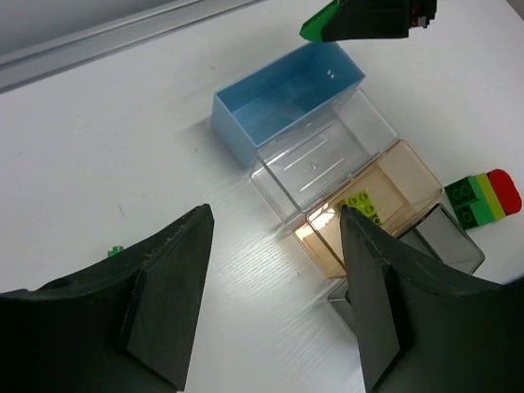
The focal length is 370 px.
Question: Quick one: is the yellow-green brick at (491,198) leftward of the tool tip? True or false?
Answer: false

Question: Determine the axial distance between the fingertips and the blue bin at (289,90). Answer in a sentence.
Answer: In the gripper's forward direction, the gap from the tips to the blue bin measures 31.0 cm.

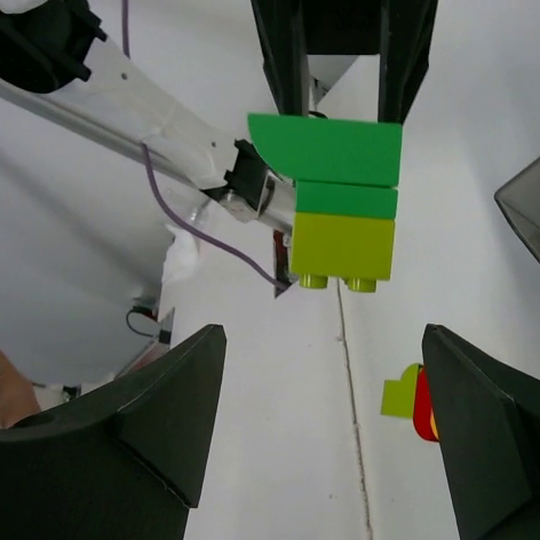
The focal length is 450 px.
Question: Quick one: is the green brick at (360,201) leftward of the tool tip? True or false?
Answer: false

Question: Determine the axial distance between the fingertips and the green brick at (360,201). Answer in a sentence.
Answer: In the gripper's forward direction, the gap from the tips to the green brick at (360,201) measures 2.4 cm.

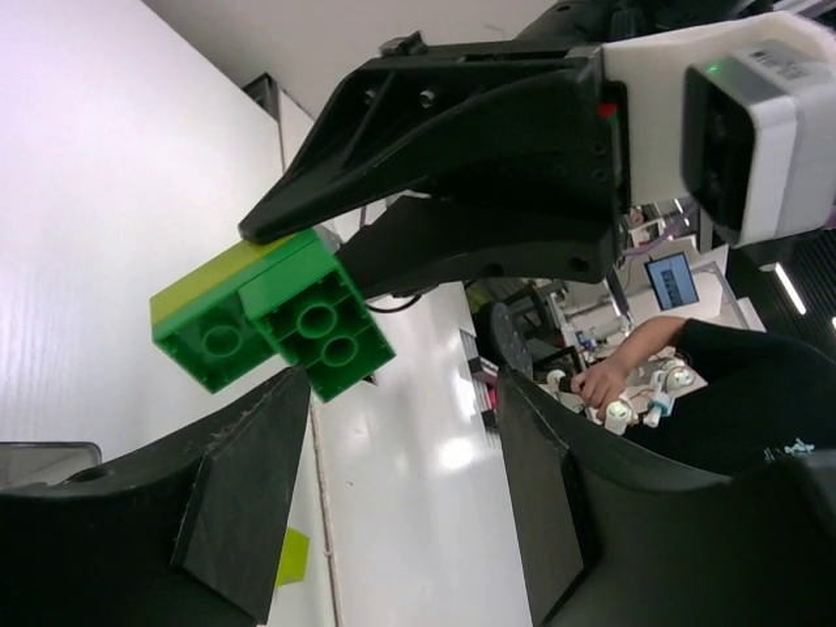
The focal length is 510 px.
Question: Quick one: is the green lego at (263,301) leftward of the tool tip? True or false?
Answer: true

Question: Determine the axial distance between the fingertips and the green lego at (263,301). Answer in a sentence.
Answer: In the gripper's forward direction, the gap from the tips to the green lego at (263,301) measures 2.2 cm.

